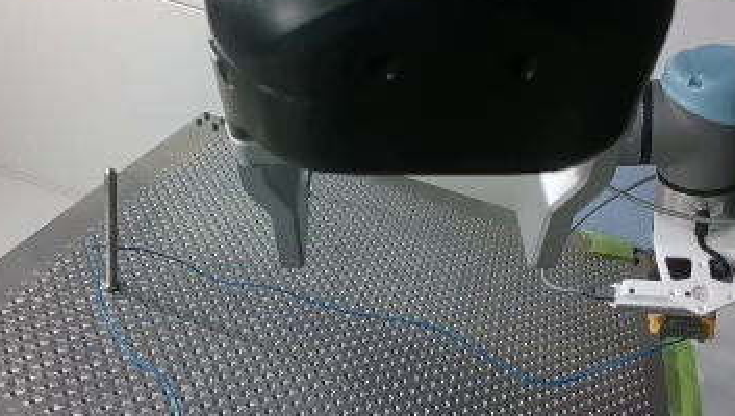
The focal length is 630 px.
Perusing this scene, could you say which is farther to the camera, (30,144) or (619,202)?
(30,144)

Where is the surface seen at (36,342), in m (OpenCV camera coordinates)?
(-0.334, 0.136, 0.640)

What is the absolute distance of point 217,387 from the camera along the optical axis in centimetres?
63.9

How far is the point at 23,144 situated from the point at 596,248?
1.670 meters

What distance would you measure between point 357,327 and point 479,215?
37.2cm

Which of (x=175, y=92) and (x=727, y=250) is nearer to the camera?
(x=727, y=250)

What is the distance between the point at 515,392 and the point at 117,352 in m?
0.437

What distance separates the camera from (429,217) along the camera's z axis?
1.004 meters

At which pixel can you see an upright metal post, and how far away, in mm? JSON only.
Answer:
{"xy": [111, 227], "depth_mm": 680}

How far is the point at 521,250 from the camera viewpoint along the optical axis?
3.212 feet

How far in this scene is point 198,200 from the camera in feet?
2.979

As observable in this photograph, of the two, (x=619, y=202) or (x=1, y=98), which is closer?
(x=619, y=202)

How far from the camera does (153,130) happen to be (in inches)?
69.23

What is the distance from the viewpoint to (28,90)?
1804 mm

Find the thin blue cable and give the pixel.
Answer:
(359, 315)

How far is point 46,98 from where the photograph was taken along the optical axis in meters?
1.802

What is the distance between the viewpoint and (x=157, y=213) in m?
0.865

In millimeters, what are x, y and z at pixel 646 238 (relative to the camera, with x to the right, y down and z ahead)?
(478, 52, 1085)

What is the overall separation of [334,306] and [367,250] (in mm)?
136
